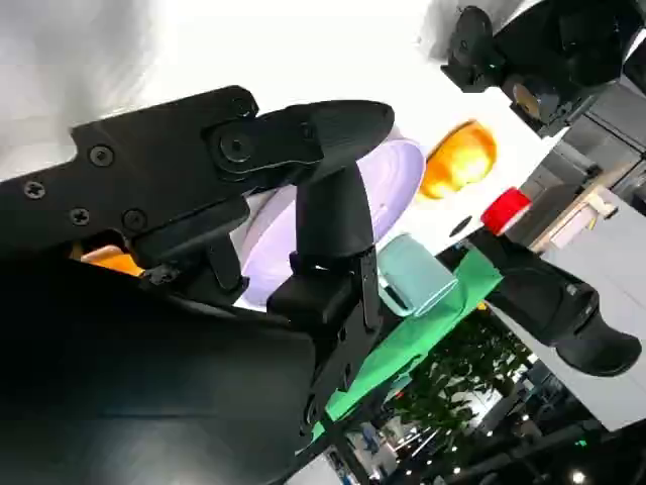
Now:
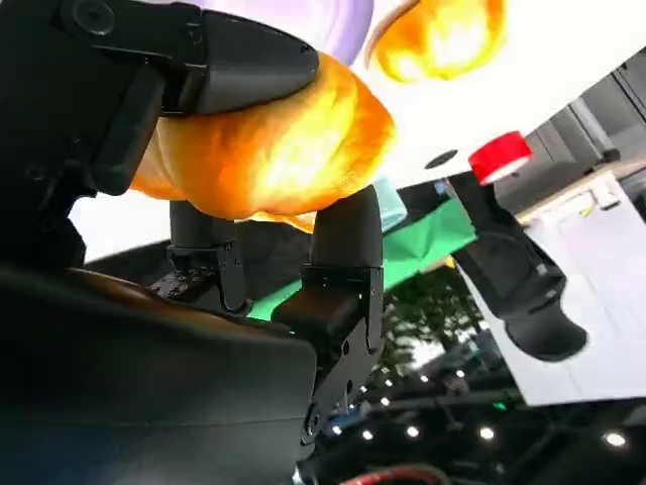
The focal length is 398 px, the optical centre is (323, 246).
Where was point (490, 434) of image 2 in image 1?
[582, 477]
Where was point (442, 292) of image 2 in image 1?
[481, 336]
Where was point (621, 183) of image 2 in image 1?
[613, 190]
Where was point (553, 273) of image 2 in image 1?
[584, 290]
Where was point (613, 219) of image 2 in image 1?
[618, 224]
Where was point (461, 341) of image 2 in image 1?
[515, 381]
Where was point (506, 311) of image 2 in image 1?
[551, 337]
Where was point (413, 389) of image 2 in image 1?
[482, 448]
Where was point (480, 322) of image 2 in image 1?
[529, 356]
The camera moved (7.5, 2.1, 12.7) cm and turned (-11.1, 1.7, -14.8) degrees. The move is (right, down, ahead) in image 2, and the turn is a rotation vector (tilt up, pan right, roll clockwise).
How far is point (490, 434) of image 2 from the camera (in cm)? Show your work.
Same point in image 1: (582, 477)
Lens distortion: small
With the camera's turn undone = (582, 477) rotated by (11.1, -1.7, 14.8) degrees = (491, 430)
Shift in y = 430 - 434 = -4 px, too small to triangulate
Depth by eye ~ 420.3 cm
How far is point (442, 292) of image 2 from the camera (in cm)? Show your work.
Same point in image 1: (481, 336)
Lens distortion: small
With the camera's turn undone = (481, 336) rotated by (11.1, -1.7, 14.8) degrees = (445, 292)
Shift in x = 445 - 442 = 3 px, too small to triangulate
Depth by eye ~ 432.1 cm
